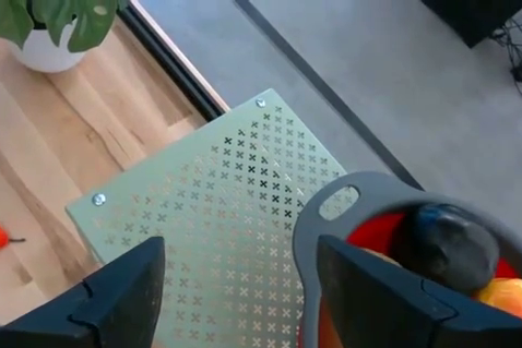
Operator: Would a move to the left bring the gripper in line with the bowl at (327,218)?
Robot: No
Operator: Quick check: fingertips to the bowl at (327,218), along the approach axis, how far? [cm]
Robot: 9.7 cm
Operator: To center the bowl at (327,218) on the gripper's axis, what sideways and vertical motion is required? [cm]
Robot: Right 5.5 cm and down 3.2 cm
